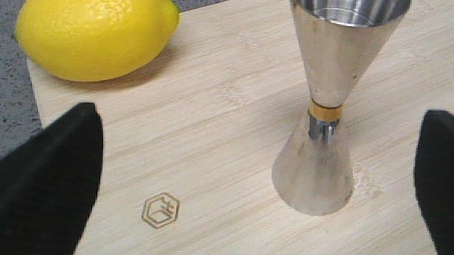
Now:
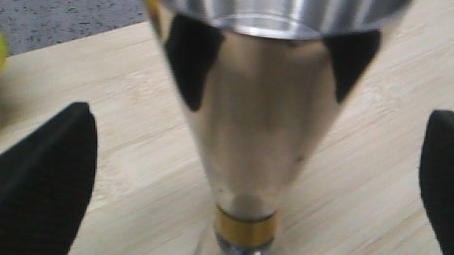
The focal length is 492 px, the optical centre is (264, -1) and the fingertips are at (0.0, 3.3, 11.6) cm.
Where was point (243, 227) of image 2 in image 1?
[324, 111]
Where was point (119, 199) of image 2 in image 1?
[244, 106]
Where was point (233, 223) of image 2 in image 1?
[319, 108]
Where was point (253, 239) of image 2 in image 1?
[328, 118]
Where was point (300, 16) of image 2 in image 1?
[359, 10]
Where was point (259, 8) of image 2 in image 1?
[338, 5]
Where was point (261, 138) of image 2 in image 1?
[338, 64]
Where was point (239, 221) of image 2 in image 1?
[322, 107]
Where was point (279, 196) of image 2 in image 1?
[343, 95]
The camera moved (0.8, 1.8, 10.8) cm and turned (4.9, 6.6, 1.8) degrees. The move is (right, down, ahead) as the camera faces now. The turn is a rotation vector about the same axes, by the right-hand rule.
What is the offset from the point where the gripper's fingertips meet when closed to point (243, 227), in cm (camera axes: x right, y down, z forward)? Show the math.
In image 1: (324, 111)
Lens distortion: small
Corrected for the turn = (324, 111) rotated by (-4.9, -6.6, -1.8) degrees = (272, 154)
Shift in y = 154 − 227 = -73 px
Pixels from centre = 154 − (-1) = 155 px
Depth = (focal length × move down − pixels from centre × move ahead) ÷ shift = (492 × 1.8 − 155 × 10.8) ÷ (-73) = (885.6 − 1674) ÷ (-73) = -788.4 ÷ (-73) = 10.8 cm
Right of the camera = (x − centre x) × depth ÷ focal length = (243 − 264) × 10.8 ÷ 492 = -0.5 cm
Down from the camera = (y − centre y) × depth ÷ focal length = (227 − (-1)) × 10.8 ÷ 492 = 5.0 cm
From the fingertips = (right, down, depth) − fingertips = (-0.5, 5.0, 10.8) − (0.0, 3.3, 11.6) = (-0.5, 1.7, -0.8) cm
If I closed now, would that point be between the fingertips? maybe
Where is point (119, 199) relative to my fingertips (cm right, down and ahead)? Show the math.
In image 1: (244, 106)
Lens distortion: small
Corrected for the turn = (244, 106) rotated by (-4.9, -6.6, -1.8) degrees = (190, 154)
Shift in x = 190 − 119 = 71 px
Pixels from centre = 190 − 264 = -74 px
Depth = (focal length × move right − pixels from centre × move ahead) ÷ shift = (492 × 0.8 − (-74) × 10.8) ÷ 71 = (393.6 − (-799.2)) ÷ 71 = 1192.8 ÷ 71 = 16.8 cm
Right of the camera = (x − centre x) × depth ÷ focal length = (119 − 264) × 16.8 ÷ 492 = -5.0 cm
Down from the camera = (y − centre y) × depth ÷ focal length = (199 − (-1)) × 16.8 ÷ 492 = 6.8 cm
From the fingertips = (right, down, depth) − fingertips = (-5.0, 6.8, 16.8) − (0.0, 3.3, 11.6) = (-5.0, 3.5, 5.2) cm
If I closed now, would that point be between the fingertips? no
